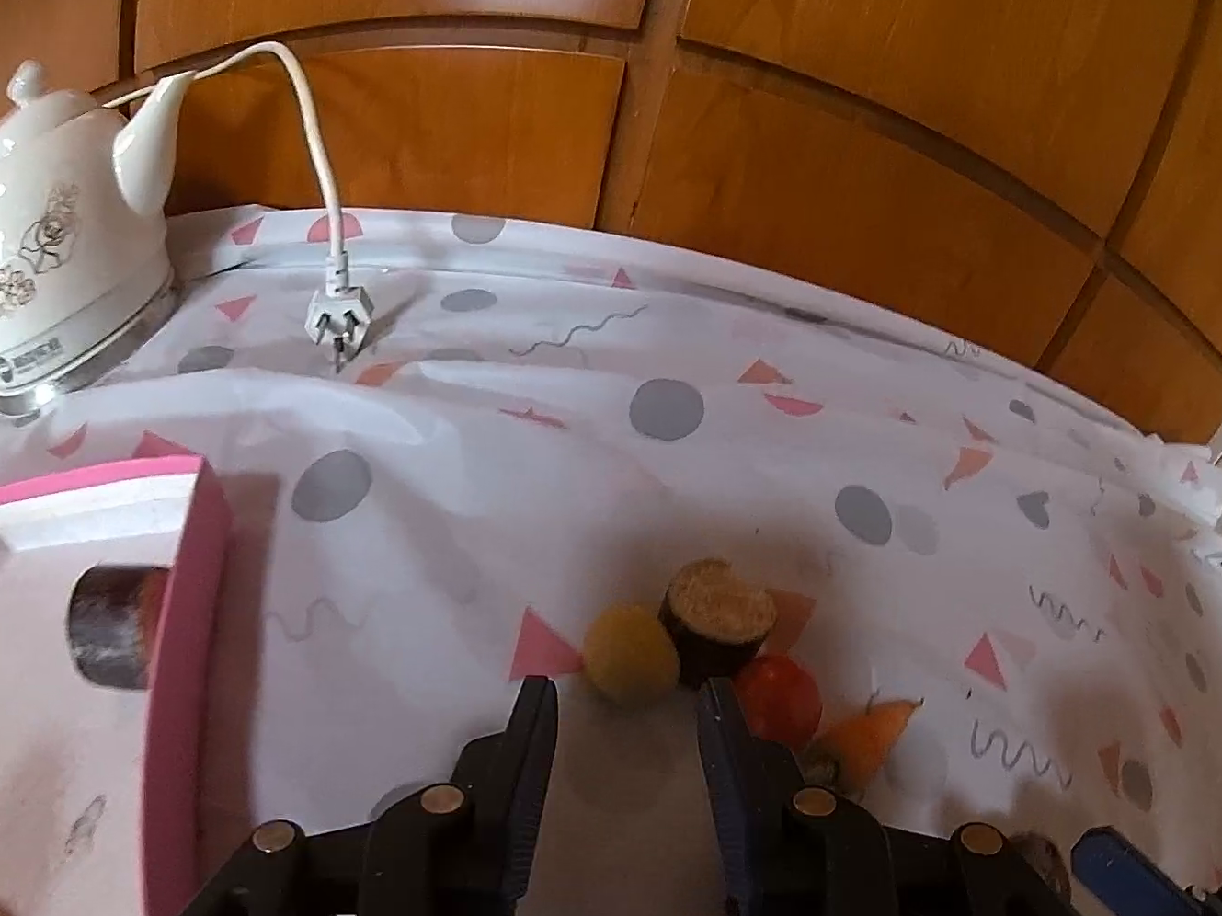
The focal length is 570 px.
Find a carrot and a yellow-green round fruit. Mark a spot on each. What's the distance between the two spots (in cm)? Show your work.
Carrot: at (856, 746), depth ≈ 14.5 cm
Yellow-green round fruit: at (631, 658), depth ≈ 14.6 cm
Gap across the image ≈ 7.1 cm
Depth gap = 14.6 − 14.5 = 0.1 cm
Distance = √(gap across the image² + depth gap²) = √(7.1² + 0.1²) = 7.1 cm
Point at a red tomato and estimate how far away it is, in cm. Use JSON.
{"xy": [779, 700], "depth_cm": 14.6}
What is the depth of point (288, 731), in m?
0.122
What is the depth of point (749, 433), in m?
0.235
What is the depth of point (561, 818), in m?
0.130
